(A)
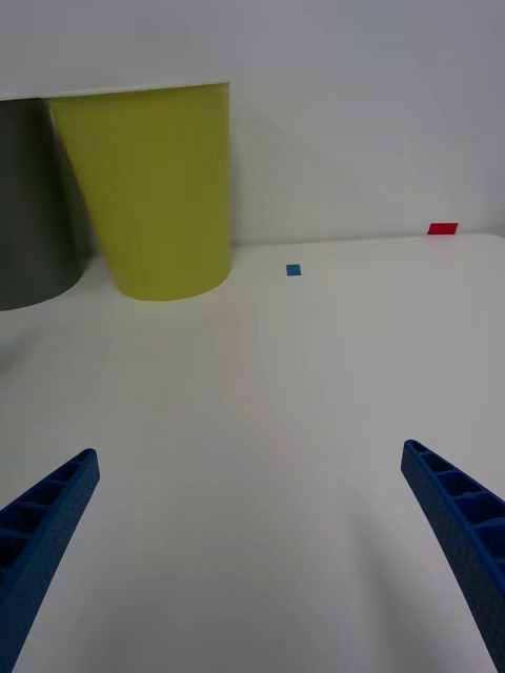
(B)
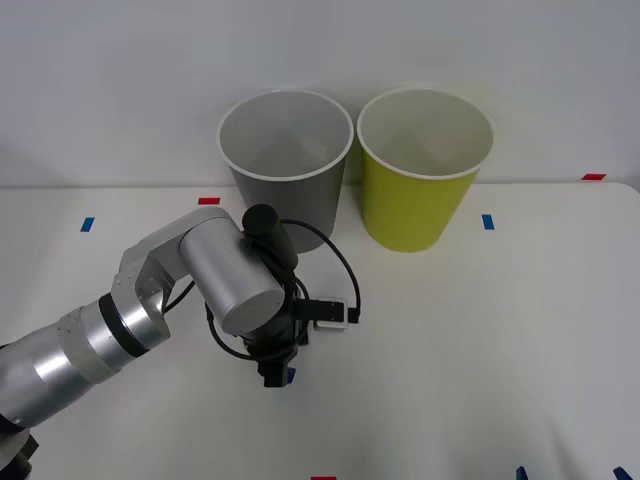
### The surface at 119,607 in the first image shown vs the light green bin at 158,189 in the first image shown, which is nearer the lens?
The surface at 119,607 in the first image shown.

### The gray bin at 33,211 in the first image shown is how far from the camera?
0.509 meters.

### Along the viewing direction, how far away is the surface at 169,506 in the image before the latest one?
0.273 meters.

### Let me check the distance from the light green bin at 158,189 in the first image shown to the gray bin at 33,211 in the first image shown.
0.187 meters.

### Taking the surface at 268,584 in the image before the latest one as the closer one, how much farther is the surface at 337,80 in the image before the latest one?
0.300 meters.

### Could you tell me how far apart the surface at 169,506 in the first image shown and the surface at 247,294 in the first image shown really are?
0.299 meters.

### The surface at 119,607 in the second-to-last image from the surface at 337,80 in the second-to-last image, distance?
0.596 meters.

